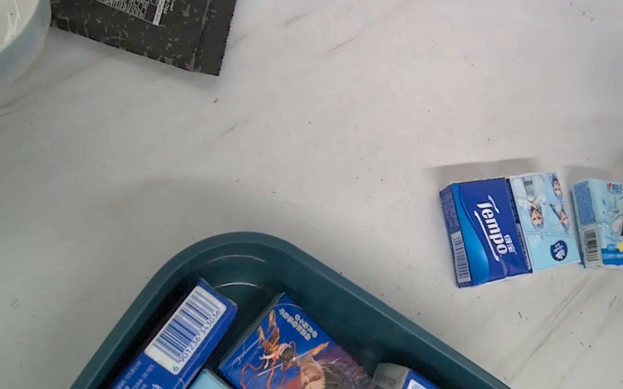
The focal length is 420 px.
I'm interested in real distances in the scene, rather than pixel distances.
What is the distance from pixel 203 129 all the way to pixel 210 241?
10.1cm

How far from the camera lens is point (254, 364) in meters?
0.237

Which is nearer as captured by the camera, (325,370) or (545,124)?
(325,370)

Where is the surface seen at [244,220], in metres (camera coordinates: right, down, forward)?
(-0.040, 0.016, 0.287)

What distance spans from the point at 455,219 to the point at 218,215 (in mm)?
165

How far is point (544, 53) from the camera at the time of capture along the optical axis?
0.397 m

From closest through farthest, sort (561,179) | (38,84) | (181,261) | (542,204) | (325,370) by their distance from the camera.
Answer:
(181,261)
(325,370)
(38,84)
(542,204)
(561,179)

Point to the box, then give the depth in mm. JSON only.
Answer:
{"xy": [208, 252], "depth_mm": 220}

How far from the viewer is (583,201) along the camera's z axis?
335mm

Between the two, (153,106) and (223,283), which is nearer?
(223,283)

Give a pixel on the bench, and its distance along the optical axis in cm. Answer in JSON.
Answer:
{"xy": [340, 69], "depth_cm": 33.2}

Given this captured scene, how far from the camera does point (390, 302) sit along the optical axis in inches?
11.70

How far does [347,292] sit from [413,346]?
5.1 cm

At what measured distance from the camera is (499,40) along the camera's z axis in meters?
0.384

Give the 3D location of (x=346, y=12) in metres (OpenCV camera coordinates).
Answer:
(0.032, -0.139, 0.346)

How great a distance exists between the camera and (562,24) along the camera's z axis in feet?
1.357

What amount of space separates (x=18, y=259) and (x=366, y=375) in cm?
19.9

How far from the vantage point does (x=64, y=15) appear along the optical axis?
0.280 metres

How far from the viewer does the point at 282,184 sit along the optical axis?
0.299 m
